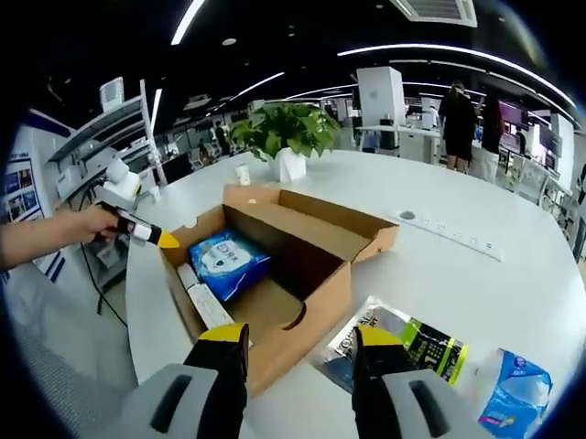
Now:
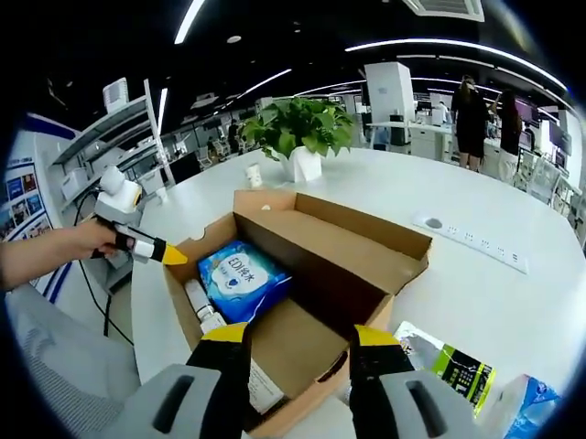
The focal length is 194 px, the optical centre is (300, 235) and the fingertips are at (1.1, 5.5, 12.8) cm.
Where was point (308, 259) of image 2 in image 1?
[286, 242]
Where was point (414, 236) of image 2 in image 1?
[382, 223]
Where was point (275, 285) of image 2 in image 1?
[255, 263]
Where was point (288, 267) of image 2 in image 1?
[268, 250]
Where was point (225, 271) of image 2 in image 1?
[214, 254]
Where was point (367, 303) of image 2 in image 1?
[330, 271]
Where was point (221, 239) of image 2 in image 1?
[211, 227]
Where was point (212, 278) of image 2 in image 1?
[202, 261]
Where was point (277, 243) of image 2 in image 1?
[261, 230]
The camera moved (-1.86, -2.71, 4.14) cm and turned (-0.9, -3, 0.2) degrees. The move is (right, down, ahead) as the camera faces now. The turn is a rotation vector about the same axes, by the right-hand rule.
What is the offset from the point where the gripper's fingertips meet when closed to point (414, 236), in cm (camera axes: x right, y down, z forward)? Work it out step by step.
Same point in image 1: (382, 223)
Lens distortion: too large to triangulate
Depth by eye ~ 25.8 cm
Right of the camera ~ 17.2 cm
Down from the camera ~ 0.1 cm
Offset = (right, down, depth) - fingertips = (17.2, 0.1, 25.8) - (1.1, 5.5, 12.8) = (16.1, -5.4, 13.0) cm
Between the fingers? no
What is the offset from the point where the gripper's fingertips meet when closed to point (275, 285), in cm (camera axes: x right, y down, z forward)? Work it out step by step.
Same point in image 1: (255, 263)
Lens distortion: small
Without the rotation = (255, 263) rotated by (0.9, 3, -0.2) degrees = (266, 260)
Disparity in y = 260 - 285 = -25 px
Pixels from centre = 260 - 235 = 25 px
Depth = (focal length * move down - pixels from centre * move ahead) / disparity = (194 * (-2.71) - 25 * 4.14) / (-25) = (-525.74 - 103.5) / (-25) = -629.24 / (-25) = 25.2 cm
Right of the camera ~ -3.4 cm
Down from the camera ~ 6.6 cm
Offset = (right, down, depth) - fingertips = (-3.4, 6.6, 25.2) - (1.1, 5.5, 12.8) = (-4.5, 1.1, 12.4) cm
Between the fingers? no
